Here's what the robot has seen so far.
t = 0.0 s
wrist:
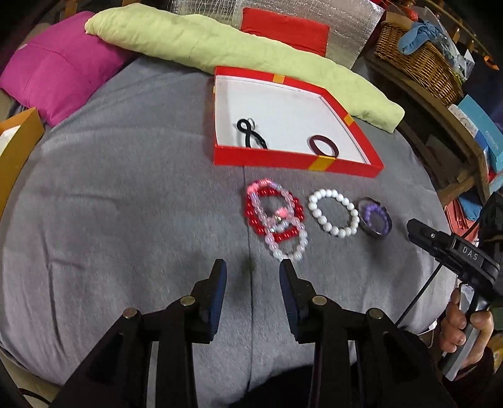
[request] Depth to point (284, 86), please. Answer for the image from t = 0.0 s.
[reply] about 14.1 in
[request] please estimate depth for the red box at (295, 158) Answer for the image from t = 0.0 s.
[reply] about 8.5 in
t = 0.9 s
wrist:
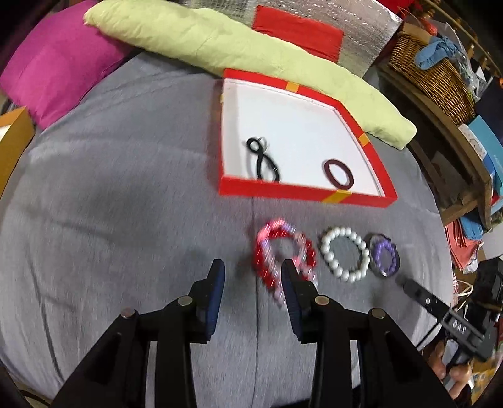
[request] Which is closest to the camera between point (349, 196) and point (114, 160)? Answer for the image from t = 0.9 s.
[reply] point (114, 160)
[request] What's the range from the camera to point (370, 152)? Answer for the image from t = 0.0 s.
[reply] about 10.9 in
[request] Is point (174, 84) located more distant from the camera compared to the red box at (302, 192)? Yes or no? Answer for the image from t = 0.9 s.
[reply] yes
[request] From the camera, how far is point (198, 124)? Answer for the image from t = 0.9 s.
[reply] about 8.7 in
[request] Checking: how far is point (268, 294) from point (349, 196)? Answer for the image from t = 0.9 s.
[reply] about 5.9 in
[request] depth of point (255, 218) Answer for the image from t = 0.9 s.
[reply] about 7.1 in
